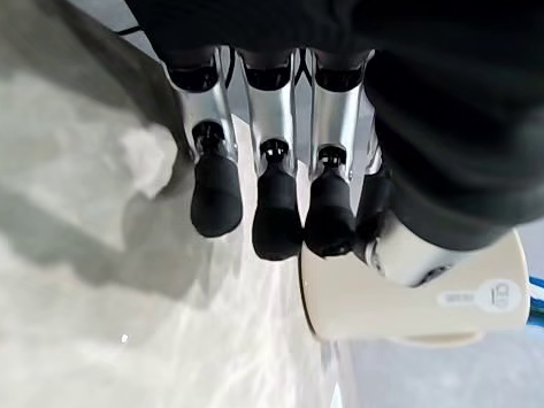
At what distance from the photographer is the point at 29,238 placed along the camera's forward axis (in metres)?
0.08

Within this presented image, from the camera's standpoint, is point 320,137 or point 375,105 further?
point 320,137

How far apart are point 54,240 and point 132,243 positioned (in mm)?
23

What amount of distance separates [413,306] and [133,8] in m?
0.21

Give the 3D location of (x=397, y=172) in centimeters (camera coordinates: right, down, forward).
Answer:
(2.5, -0.6, 7.1)

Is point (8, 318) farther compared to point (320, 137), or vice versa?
point (320, 137)

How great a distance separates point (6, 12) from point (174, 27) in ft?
0.11

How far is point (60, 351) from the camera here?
82 mm

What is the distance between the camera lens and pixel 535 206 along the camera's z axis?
0.06m

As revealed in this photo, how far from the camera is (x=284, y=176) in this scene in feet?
0.50

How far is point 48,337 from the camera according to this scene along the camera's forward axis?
3.13 inches

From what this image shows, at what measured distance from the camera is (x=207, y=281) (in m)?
0.14

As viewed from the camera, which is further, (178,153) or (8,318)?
(178,153)

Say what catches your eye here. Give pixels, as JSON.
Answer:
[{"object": "cup", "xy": [418, 303]}]

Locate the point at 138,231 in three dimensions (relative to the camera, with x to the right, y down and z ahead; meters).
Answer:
(-0.037, 0.008, 0.107)

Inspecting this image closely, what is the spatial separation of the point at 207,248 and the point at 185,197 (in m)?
0.02

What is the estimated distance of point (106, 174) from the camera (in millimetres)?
99

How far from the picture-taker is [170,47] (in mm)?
89
